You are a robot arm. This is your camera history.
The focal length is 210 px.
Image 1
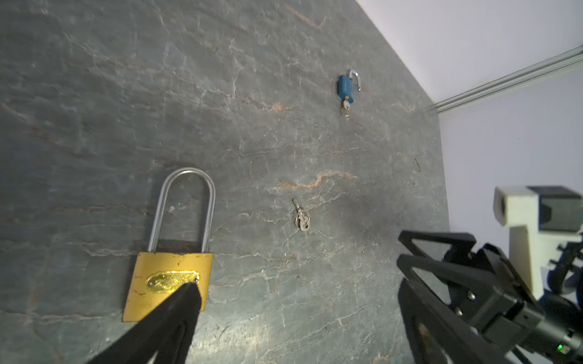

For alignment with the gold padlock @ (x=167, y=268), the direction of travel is left.
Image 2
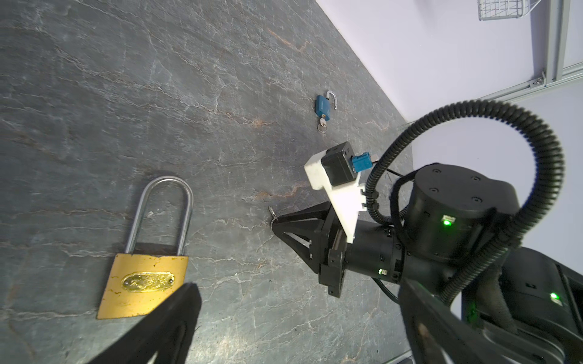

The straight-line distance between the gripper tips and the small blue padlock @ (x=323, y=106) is 0.366 meters.
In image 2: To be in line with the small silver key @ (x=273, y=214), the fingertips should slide 0.028 meters left.
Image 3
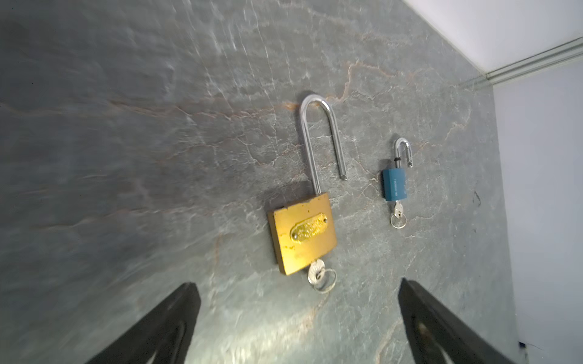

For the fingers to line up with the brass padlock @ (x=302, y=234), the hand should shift 0.008 meters right.
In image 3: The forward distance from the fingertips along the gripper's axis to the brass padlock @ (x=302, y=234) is 0.061 meters.
